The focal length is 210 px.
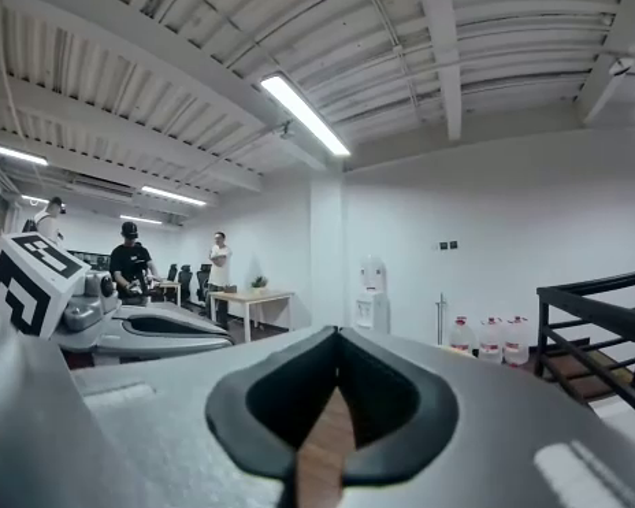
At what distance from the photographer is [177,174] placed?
10.182ft

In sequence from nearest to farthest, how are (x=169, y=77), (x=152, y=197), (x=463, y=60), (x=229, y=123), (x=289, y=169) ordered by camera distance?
(x=463, y=60) → (x=169, y=77) → (x=229, y=123) → (x=289, y=169) → (x=152, y=197)

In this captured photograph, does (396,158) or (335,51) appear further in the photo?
(396,158)

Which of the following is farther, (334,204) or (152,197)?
(152,197)

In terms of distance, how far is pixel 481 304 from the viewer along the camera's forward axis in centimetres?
164.0

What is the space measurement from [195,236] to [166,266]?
1.300 meters

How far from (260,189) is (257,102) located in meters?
1.862

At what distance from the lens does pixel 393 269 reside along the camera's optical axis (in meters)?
2.155

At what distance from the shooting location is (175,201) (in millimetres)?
4463

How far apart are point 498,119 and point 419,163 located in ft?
3.296

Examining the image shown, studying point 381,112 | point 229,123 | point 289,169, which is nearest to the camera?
point 381,112

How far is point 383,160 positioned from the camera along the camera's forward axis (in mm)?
2169

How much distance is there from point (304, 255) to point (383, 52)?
2.378 m

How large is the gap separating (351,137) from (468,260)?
6.120ft

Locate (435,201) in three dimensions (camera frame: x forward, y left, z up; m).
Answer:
(1.894, -1.215, 0.521)

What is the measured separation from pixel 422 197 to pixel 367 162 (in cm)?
78.9

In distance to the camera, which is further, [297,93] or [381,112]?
[381,112]

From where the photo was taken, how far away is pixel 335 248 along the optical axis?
2.368 meters

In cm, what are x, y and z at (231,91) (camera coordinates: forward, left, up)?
(128.7, 69.4, 124.3)

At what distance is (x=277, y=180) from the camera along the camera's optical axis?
3.151 m

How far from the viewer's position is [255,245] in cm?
340.0

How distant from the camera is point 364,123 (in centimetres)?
192.5

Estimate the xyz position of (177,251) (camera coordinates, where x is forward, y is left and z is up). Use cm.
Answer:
(516.9, 382.6, 1.1)
